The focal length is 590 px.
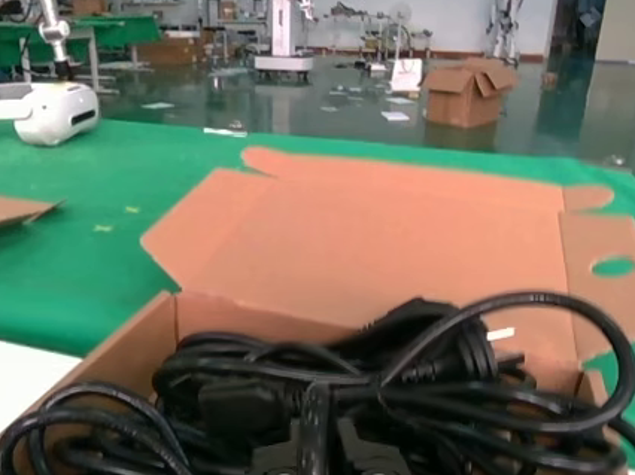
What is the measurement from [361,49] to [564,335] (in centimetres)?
682.6

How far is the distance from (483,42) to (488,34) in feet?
0.303

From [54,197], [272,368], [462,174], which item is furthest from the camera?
[54,197]

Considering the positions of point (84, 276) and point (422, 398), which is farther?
point (84, 276)

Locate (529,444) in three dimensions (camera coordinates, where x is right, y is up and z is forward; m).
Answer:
(0.079, -0.077, 0.219)

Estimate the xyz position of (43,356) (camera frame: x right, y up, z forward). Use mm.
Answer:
(-177, -77, 370)

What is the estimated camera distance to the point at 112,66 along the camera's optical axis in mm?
5819

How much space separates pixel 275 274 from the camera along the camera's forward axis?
1.262 ft

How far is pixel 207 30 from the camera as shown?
6.637 metres

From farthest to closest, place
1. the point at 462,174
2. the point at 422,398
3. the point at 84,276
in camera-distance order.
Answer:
1. the point at 462,174
2. the point at 84,276
3. the point at 422,398

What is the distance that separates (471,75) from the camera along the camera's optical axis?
3.757 meters

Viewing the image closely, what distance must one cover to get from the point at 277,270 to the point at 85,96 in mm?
596

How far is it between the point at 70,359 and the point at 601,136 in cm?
435.8

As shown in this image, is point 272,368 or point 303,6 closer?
point 272,368

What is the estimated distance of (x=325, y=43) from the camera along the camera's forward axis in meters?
6.832

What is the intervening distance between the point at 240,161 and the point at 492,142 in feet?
10.700

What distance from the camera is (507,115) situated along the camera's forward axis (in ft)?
14.627

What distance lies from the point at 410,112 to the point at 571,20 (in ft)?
10.575

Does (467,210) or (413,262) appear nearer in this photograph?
(413,262)

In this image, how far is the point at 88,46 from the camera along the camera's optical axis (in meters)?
4.861

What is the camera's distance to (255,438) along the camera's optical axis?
0.247m

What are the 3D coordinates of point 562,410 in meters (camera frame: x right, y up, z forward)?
(0.093, -0.065, 0.223)

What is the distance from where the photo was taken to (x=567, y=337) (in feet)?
1.083
